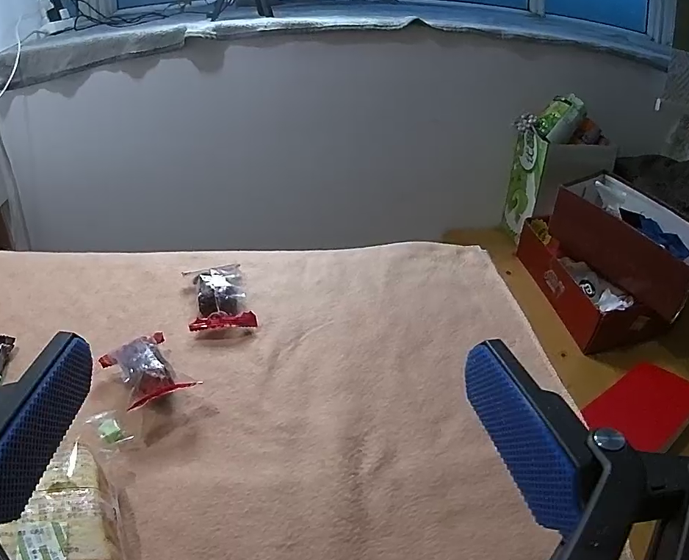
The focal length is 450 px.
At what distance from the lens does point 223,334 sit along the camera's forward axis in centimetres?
36.1

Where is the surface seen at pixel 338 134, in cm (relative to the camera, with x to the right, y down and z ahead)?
(-0.8, -26.9, 81.4)

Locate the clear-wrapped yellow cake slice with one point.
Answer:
(74,526)

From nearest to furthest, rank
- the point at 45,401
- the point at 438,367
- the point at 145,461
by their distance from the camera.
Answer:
the point at 45,401, the point at 145,461, the point at 438,367

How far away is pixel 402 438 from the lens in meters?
0.290

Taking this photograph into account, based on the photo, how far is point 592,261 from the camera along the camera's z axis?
72.1cm

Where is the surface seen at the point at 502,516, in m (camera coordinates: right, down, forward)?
(0.101, 0.147, 0.240)

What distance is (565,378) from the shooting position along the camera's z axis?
647 mm

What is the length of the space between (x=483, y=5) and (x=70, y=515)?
174.6 centimetres

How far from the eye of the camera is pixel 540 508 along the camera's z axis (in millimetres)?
77

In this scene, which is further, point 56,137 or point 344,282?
point 56,137

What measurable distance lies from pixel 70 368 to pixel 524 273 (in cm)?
88.7

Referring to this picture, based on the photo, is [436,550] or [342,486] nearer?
[436,550]

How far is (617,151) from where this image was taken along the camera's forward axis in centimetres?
81.4

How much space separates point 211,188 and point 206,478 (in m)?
0.682

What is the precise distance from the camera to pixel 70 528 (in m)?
0.180

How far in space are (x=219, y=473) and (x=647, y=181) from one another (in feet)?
3.158

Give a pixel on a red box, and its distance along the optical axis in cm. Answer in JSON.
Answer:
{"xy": [618, 261], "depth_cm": 67.2}

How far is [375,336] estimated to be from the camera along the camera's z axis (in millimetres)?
369
